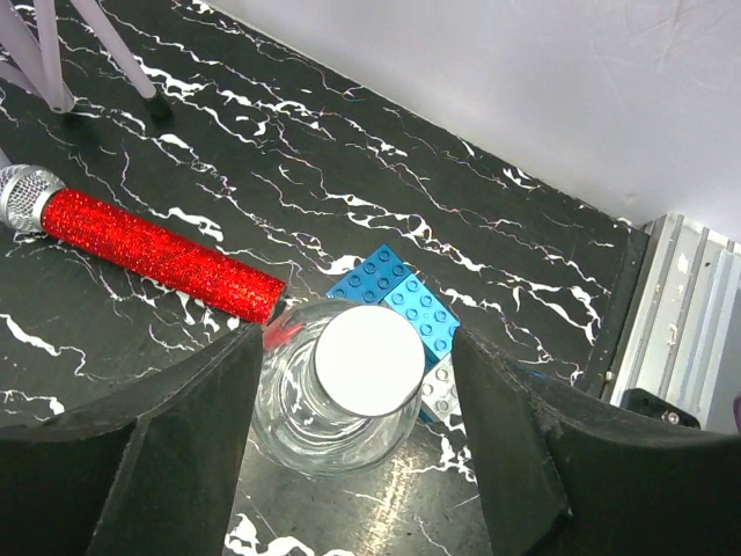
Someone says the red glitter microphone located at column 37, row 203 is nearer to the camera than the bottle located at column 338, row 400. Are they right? No
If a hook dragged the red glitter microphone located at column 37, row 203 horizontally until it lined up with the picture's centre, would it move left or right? Right
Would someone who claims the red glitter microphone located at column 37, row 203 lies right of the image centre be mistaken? Yes
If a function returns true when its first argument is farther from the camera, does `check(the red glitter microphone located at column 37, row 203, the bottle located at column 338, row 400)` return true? Yes
